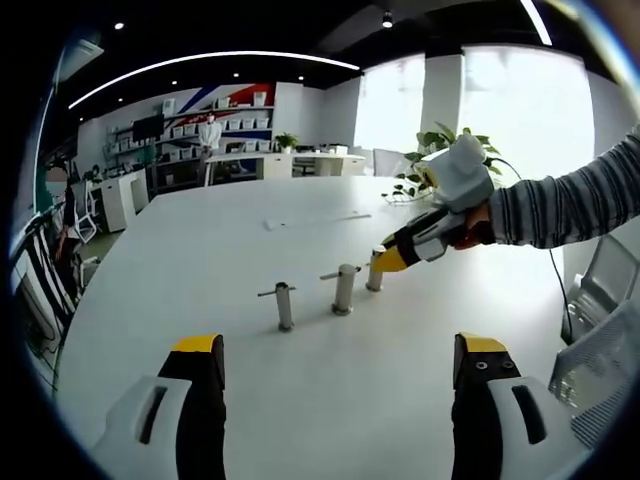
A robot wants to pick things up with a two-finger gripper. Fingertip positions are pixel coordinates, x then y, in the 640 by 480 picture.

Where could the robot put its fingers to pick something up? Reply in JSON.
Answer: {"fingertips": [[319, 290], [373, 291]]}

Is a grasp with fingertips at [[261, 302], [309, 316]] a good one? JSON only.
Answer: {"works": true}

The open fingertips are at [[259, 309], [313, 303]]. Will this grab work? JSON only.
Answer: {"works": true}

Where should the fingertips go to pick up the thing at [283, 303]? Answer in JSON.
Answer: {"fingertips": [[276, 324], [292, 292]]}

